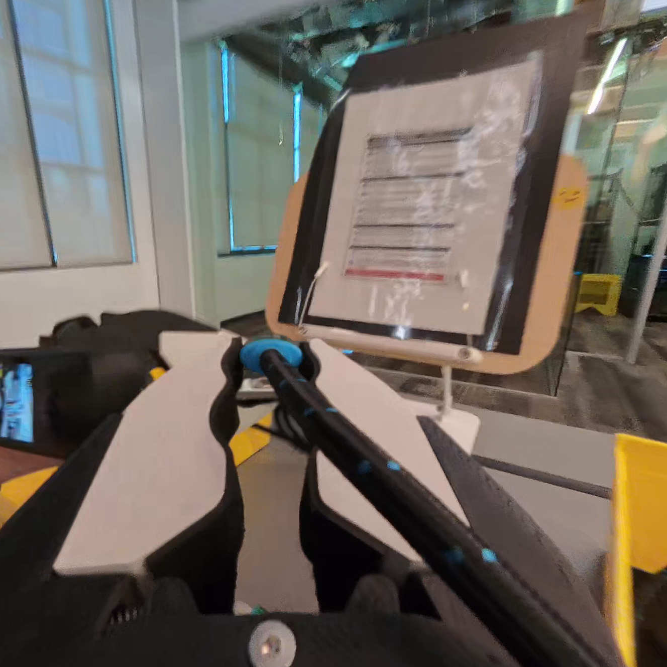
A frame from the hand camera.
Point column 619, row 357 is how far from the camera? 147.5 inches from the camera.
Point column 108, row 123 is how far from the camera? 121.9 inches from the camera.
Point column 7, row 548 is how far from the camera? 2.2 inches from the camera.
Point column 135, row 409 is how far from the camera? 3.5 inches from the camera.
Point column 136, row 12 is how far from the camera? 123.2 inches from the camera.
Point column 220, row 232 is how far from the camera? 175.5 inches from the camera.
